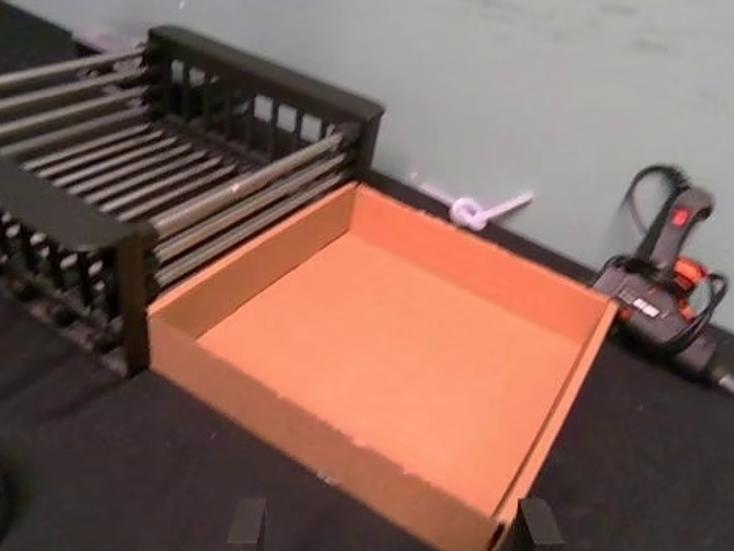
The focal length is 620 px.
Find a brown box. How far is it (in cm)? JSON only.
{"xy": [410, 358], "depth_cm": 36.8}
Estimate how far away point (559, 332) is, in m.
0.410
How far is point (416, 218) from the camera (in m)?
0.428
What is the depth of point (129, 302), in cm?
28.9
